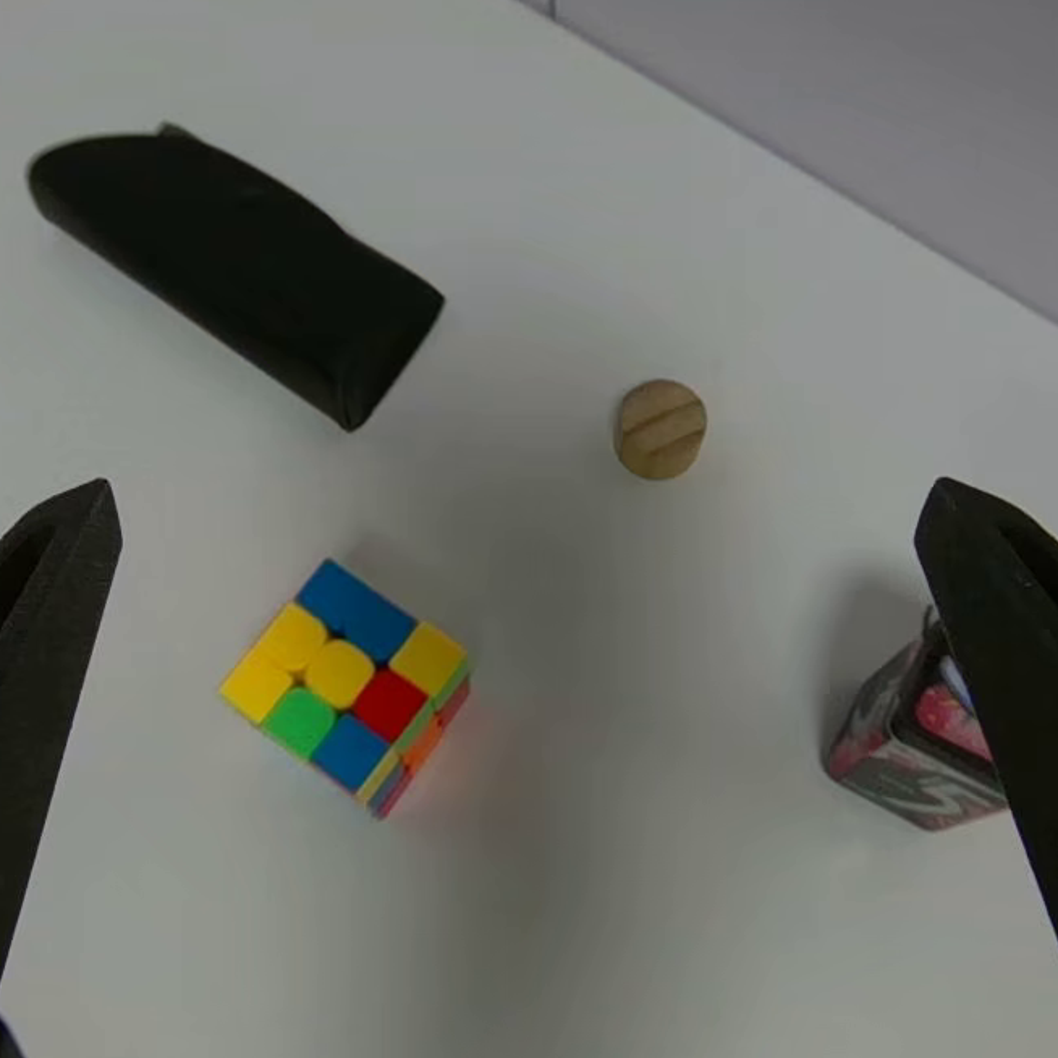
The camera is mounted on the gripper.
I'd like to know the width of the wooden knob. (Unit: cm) 3 cm
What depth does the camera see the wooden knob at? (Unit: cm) 40 cm
